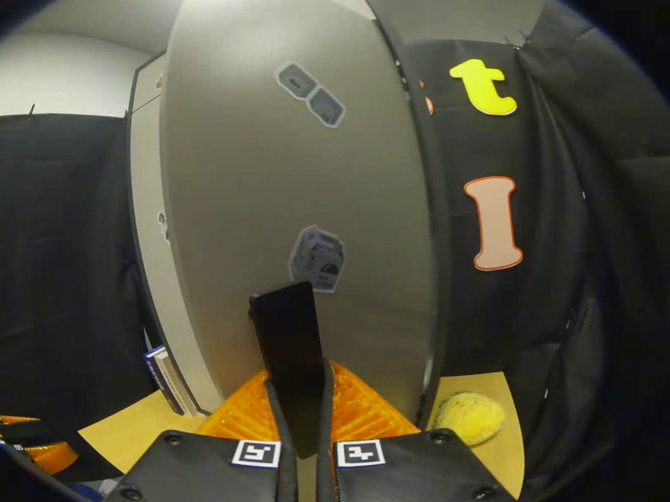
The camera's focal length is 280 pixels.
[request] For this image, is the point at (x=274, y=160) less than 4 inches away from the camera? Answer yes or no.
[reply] No
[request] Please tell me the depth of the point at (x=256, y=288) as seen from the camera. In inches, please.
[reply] 5.0 inches
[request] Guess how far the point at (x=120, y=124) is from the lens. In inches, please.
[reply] 41.2 inches
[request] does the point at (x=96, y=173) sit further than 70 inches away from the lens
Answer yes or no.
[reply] No
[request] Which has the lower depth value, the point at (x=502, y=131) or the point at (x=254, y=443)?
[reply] The point at (x=254, y=443)
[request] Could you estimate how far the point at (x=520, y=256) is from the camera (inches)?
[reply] 26.1 inches
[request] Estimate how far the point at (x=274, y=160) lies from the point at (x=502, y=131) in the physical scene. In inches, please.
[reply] 31.7 inches
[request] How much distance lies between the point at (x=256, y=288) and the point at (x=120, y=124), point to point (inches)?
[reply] 69.0 inches
